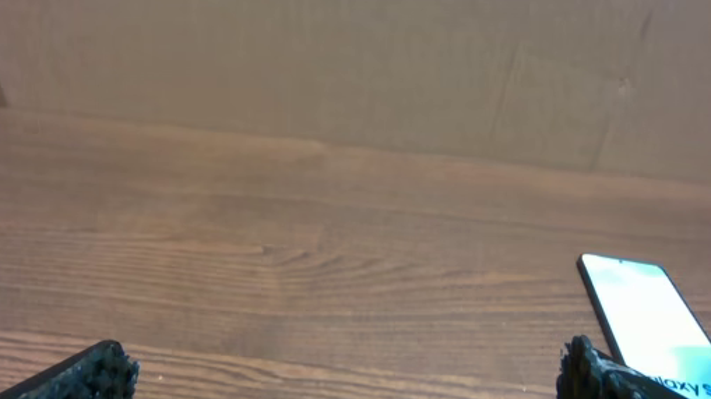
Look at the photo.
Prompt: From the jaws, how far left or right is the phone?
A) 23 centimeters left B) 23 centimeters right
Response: B) 23 centimeters right

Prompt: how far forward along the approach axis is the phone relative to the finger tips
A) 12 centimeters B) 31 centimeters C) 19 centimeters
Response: C) 19 centimeters

